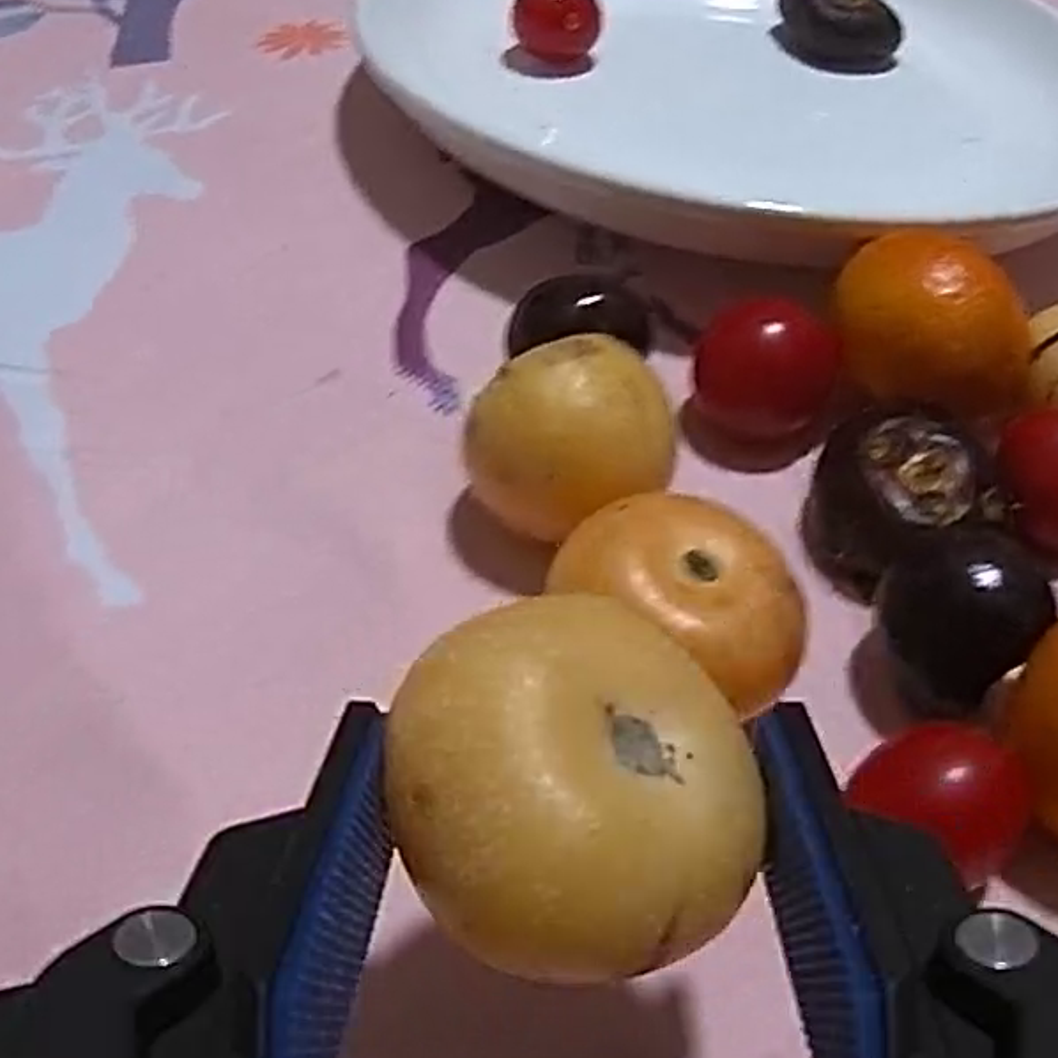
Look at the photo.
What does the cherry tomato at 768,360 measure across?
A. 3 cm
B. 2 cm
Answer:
A
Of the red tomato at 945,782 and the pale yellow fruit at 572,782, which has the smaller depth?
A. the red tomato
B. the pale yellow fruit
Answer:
B
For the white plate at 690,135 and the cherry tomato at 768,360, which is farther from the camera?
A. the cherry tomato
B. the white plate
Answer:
B
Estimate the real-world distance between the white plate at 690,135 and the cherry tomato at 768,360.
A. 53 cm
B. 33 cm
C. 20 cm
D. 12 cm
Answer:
D
